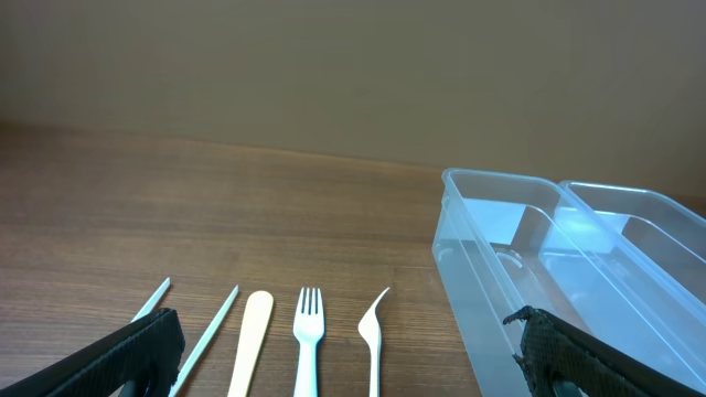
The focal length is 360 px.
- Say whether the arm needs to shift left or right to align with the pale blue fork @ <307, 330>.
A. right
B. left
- B
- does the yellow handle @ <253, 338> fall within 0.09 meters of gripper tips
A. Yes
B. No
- B
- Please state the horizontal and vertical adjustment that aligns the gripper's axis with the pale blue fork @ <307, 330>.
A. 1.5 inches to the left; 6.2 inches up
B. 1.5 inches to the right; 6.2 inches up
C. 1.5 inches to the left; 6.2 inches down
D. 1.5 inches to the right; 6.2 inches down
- C
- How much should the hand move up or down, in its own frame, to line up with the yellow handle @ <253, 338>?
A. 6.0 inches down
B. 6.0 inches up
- A
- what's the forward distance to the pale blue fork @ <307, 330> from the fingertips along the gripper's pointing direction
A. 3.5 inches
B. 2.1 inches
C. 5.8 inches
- C
